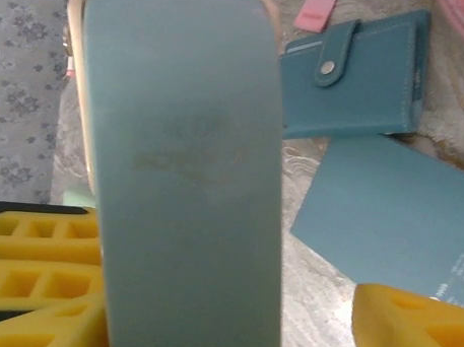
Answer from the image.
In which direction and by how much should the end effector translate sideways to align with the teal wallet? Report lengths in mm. right 77
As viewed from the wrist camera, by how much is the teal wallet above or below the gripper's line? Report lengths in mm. up 10
